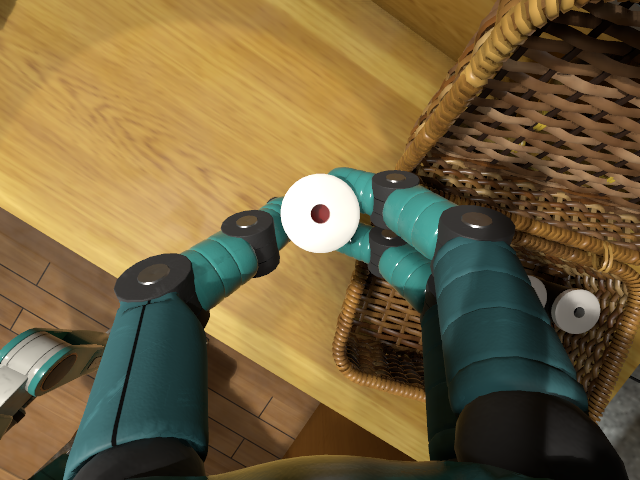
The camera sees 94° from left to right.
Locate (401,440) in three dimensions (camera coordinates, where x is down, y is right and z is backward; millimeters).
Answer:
(161, 66, -238)

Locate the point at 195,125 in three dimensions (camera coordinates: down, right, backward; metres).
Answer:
(-0.082, -0.089, -0.213)

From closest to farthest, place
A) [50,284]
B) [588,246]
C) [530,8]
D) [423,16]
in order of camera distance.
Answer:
[530,8]
[588,246]
[423,16]
[50,284]

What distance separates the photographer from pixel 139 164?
0.21 m

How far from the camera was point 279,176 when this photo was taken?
21.7 cm

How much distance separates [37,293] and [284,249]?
4.120ft

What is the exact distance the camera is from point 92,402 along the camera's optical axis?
2.12 inches

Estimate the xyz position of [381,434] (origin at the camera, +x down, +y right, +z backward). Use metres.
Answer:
(0.156, 0.049, -0.238)

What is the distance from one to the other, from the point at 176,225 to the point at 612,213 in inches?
11.21

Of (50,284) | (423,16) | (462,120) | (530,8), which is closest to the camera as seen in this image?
(530,8)

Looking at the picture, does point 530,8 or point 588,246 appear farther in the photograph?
point 588,246

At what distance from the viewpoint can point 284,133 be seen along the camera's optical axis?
214 mm

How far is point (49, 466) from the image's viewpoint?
1.727 feet

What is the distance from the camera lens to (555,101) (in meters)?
0.12

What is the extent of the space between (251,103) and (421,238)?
0.18 metres

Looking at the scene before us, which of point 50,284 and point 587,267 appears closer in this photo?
point 587,267

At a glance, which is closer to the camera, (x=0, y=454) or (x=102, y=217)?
(x=102, y=217)

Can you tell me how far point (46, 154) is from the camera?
0.698 ft

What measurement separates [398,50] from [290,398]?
1.13 metres

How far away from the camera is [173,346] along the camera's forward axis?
0.208ft

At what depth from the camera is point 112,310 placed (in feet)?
3.40

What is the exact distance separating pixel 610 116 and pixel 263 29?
0.21 meters

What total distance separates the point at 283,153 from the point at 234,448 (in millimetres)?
1241
